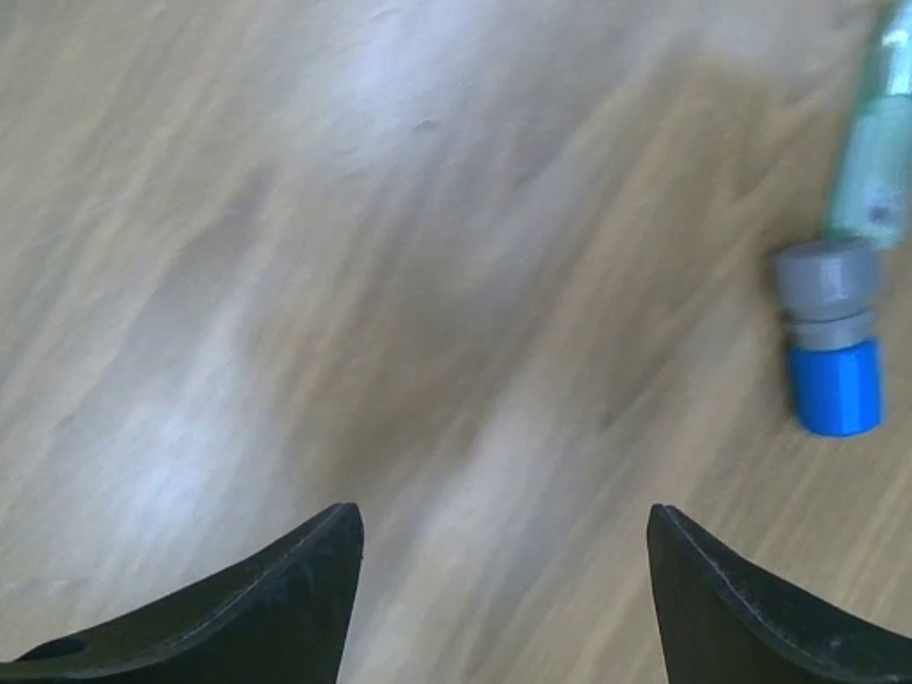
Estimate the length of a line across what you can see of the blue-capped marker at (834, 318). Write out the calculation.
Physical span ≈ 6.6 cm
Opposite edges: (823, 241), (852, 435)
Span in the image = √((852 - 823)² + (435 - 241)²) = 196 px
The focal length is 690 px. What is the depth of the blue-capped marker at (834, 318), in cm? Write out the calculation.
Depth = focal length × physical span / span in the image = 690 × 6.6 / 196 = 23.2 cm
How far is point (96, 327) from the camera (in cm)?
19.2
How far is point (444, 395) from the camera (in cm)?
22.2
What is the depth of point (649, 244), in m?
0.230
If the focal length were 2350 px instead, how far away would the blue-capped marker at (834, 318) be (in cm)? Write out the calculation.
Depth = focal length × physical span / span in the image = 2350 × 6.6 / 196 = 79.1 cm
